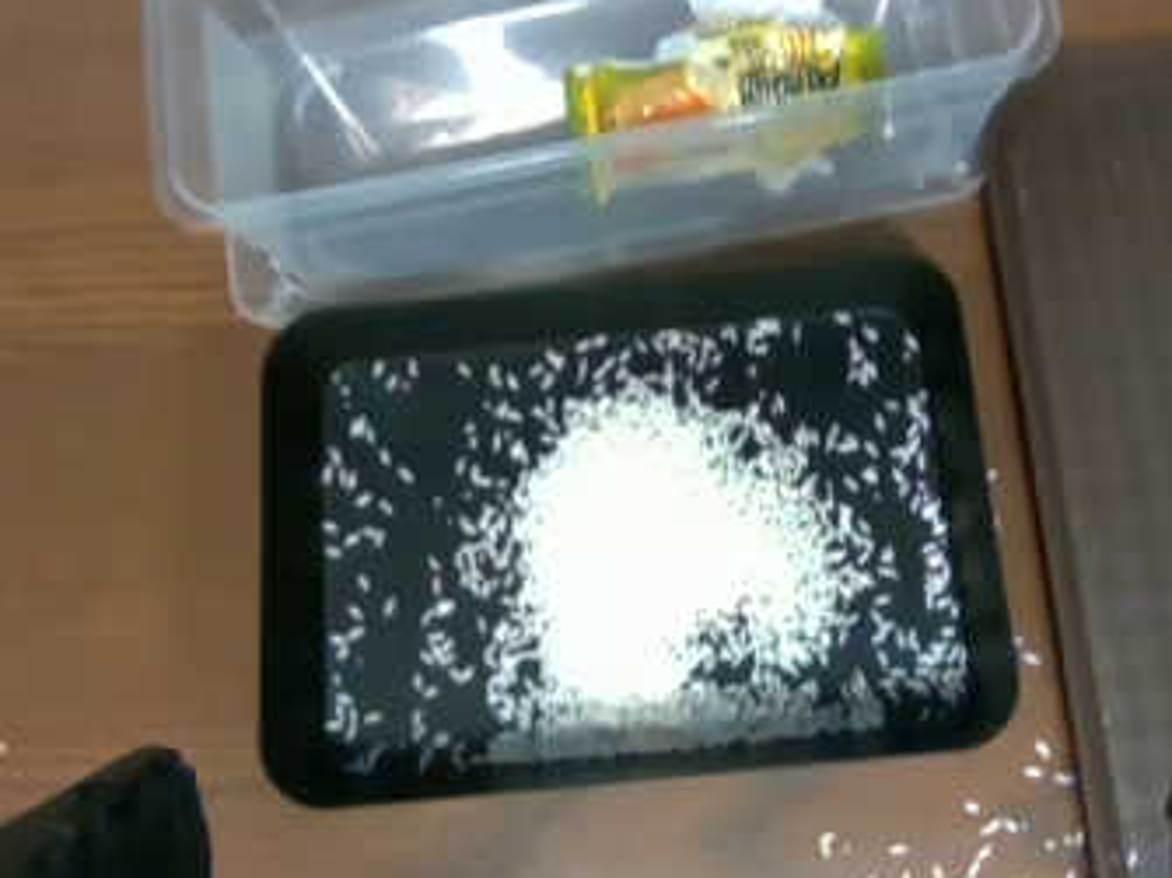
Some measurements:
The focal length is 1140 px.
Please work out how wide the black tray located at (449, 330) is.
a. 0.19 metres b. 0.07 metres c. 0.12 metres d. 0.30 metres
-> a
